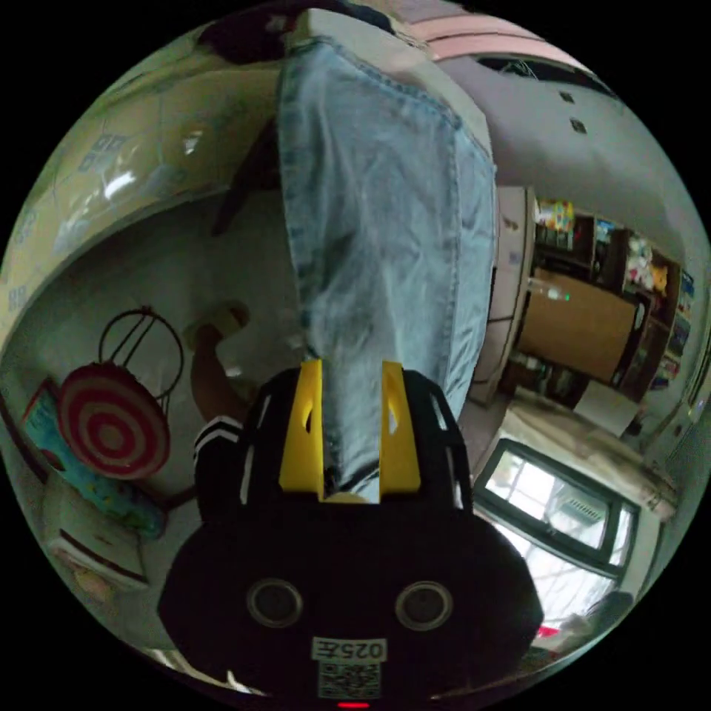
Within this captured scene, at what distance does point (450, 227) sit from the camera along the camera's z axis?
0.223 meters

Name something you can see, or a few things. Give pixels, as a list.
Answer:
- striped sleeve (215, 437)
- window (555, 511)
- pale tabletop (385, 44)
- light blue jeans (378, 222)
